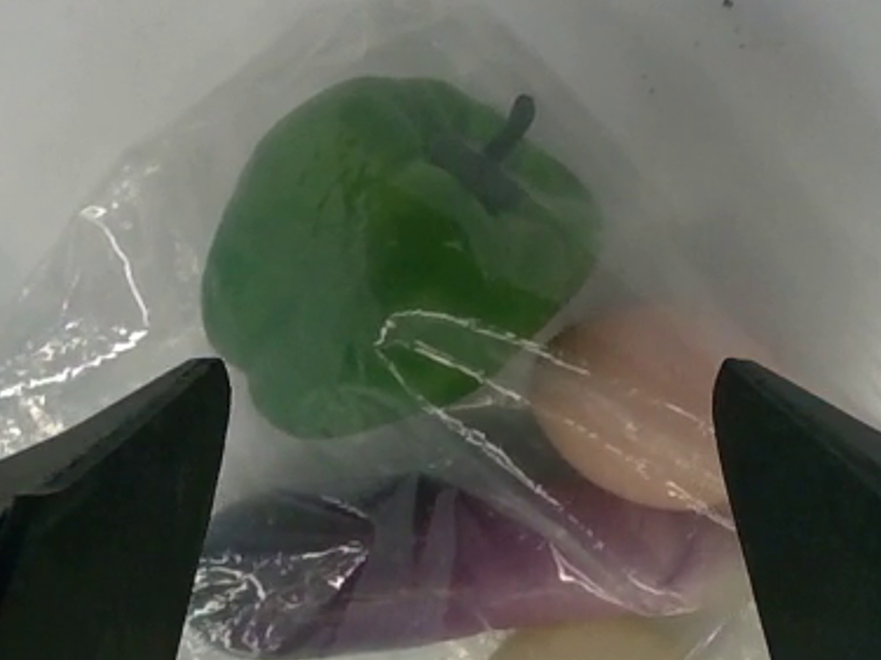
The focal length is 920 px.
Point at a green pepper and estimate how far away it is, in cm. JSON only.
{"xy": [387, 256], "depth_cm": 18.4}
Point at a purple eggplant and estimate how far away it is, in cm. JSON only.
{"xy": [422, 560], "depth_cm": 22.5}
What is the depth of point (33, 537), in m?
0.086
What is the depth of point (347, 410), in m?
0.203
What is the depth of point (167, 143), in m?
0.281
